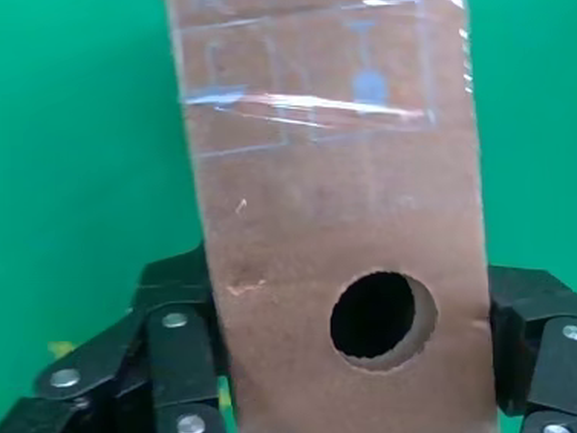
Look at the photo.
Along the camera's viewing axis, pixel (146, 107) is 0.348 meters out.
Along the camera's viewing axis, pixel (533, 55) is 0.378 meters out.
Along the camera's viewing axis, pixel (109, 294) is 0.365 meters out.
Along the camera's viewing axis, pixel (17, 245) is 0.351 meters out.
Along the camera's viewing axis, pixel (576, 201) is 0.401 meters out.
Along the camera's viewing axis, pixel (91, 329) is 0.367 meters out.
